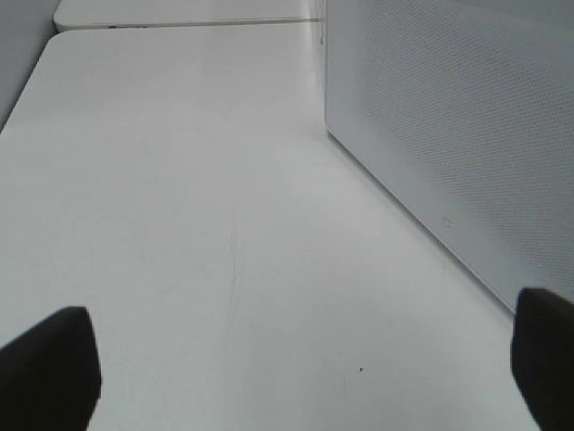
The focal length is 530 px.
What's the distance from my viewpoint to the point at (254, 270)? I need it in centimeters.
43.7 centimeters.

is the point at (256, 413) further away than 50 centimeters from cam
Nope.

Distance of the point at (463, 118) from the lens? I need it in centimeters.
35.4 centimeters.

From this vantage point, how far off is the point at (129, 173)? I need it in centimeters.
52.1 centimeters.

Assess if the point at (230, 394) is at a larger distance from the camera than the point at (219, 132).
Nope.

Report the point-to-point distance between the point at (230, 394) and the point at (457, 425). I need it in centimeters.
15.2 centimeters.

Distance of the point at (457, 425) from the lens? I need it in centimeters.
35.0 centimeters.

